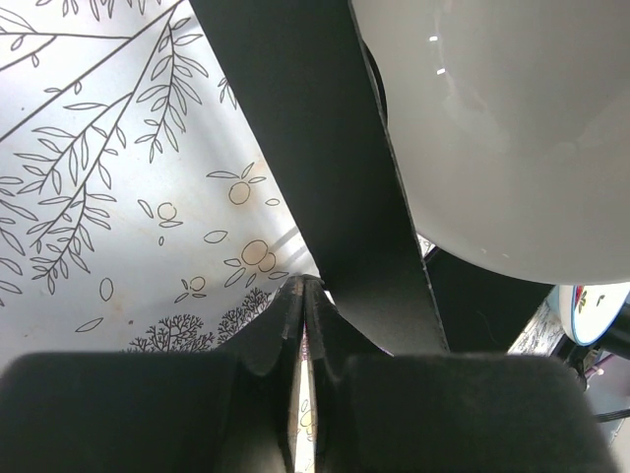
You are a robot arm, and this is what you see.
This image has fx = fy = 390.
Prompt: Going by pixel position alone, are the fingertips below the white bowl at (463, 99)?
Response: yes

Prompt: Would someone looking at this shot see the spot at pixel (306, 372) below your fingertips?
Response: yes

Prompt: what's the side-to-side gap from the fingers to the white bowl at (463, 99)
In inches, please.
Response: right 2.3 inches

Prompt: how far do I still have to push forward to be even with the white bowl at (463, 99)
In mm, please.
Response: 50 millimeters

